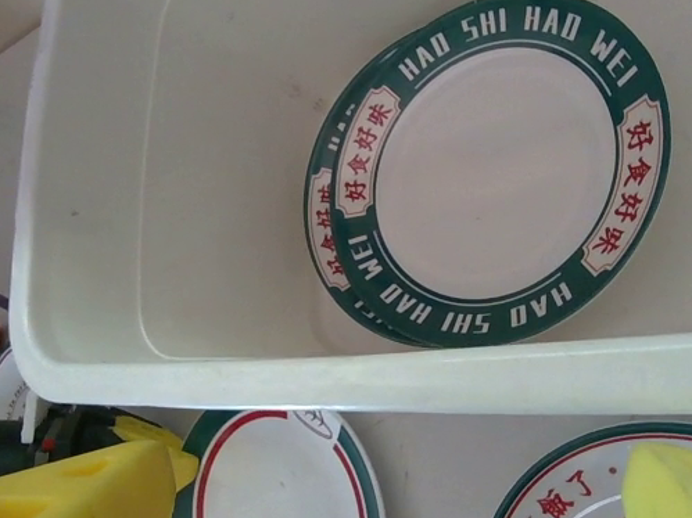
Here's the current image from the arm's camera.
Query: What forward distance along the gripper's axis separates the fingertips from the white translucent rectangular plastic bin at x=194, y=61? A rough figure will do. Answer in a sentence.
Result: Looking down the gripper's axis, the fingertips are behind the white translucent rectangular plastic bin at x=194, y=61 by 24 cm.
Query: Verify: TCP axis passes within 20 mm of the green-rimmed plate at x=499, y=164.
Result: No
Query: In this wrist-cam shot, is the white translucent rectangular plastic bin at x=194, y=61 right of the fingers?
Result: No
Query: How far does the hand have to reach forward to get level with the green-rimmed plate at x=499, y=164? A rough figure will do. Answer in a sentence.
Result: Only counting the approach direction, the green-rimmed plate at x=499, y=164 is forward of the fingertip plane by 23 cm.
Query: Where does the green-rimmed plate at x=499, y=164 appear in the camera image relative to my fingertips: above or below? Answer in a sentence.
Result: The green-rimmed plate at x=499, y=164 appears above the fingertips in the camera image.
